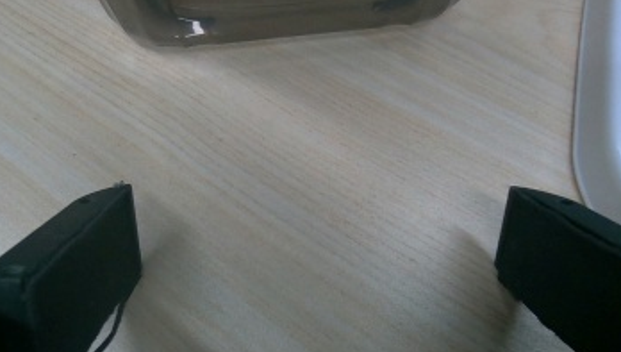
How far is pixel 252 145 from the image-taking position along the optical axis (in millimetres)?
114

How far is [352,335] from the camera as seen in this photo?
0.303 feet

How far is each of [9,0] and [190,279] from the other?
13.0 centimetres

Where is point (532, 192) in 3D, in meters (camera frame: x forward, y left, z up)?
(0.082, -0.045, -0.003)

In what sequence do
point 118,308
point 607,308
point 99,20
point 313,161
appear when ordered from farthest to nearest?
point 99,20
point 313,161
point 118,308
point 607,308

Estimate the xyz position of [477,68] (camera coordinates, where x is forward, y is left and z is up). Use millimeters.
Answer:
(133, -55, 36)

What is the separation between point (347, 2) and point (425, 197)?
79mm

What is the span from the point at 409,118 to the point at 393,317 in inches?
2.33

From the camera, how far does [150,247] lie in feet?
0.324

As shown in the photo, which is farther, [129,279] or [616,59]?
[616,59]

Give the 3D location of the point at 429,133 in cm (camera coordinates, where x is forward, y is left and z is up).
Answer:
(12.0, -3.6, 1.3)

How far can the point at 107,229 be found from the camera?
70mm

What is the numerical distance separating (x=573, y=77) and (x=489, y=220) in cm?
6.4

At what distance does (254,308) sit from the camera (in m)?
0.094

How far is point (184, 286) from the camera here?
0.311 feet

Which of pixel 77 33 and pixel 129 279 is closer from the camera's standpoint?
pixel 129 279

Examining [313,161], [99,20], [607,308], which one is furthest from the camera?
[99,20]

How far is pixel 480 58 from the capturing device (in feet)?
0.443

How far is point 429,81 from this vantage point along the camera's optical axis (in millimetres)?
129

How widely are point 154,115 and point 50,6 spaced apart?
68 millimetres

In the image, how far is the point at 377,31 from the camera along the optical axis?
138mm

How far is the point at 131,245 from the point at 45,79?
0.263 ft

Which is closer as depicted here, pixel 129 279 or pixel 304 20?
pixel 129 279
